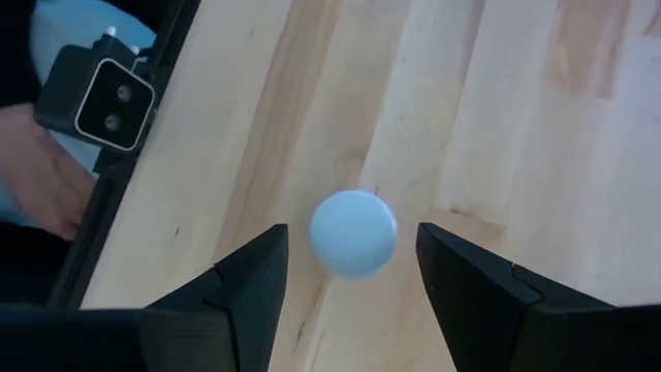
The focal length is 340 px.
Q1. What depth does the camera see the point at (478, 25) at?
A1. about 0.216 m

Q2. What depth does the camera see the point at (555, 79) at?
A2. about 0.207 m

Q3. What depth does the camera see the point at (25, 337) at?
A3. about 0.035 m

